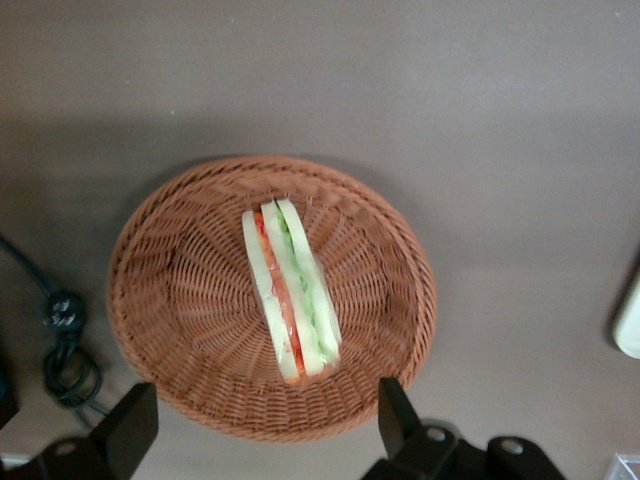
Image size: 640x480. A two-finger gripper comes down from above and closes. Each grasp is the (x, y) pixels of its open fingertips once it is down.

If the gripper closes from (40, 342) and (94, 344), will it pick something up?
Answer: Yes

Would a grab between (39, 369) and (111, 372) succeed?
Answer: Yes

